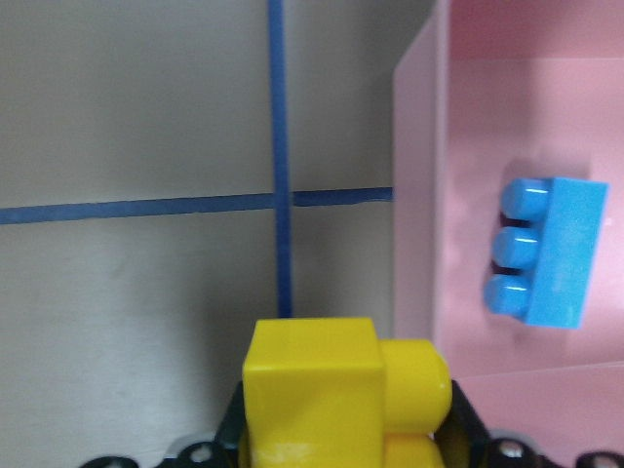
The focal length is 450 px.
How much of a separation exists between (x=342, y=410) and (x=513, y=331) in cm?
24.4

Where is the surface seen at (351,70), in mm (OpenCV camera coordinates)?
(23, -106, 295)

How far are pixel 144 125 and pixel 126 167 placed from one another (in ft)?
0.10

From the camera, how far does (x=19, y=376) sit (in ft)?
0.95

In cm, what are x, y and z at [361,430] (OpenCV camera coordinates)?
(1.3, 5.6, 12.8)

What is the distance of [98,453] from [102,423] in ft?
0.07

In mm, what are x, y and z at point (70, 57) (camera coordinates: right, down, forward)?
(-149, -107, 272)

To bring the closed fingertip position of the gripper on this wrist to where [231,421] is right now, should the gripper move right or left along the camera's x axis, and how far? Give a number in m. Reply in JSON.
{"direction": "left", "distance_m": 0.035}

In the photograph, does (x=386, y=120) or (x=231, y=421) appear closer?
(x=231, y=421)

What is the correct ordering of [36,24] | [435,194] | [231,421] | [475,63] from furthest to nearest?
1. [475,63]
2. [36,24]
3. [435,194]
4. [231,421]

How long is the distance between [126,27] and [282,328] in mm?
231

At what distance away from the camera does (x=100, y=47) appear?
10.81 inches

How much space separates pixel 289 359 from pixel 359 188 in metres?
0.19

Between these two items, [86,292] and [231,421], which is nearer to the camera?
[231,421]

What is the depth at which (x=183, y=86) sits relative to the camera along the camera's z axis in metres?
0.28

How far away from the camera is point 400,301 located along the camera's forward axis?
0.949 ft

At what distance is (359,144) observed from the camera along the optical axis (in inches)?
11.82

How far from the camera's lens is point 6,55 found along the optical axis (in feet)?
0.88

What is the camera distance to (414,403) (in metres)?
0.13

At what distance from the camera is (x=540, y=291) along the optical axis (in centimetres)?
28.2

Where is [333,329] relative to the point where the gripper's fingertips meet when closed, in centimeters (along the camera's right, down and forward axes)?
(-0.6, -2.8, -1.8)

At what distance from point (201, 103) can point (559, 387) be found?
0.31 meters

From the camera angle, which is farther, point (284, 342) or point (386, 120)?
point (386, 120)

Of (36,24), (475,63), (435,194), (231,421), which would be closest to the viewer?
(231,421)

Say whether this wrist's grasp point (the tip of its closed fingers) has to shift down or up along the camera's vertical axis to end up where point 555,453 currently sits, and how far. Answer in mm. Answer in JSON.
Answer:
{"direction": "down", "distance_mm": 60}

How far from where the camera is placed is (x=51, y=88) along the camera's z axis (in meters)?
0.27

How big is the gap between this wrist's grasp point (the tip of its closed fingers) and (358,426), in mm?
33
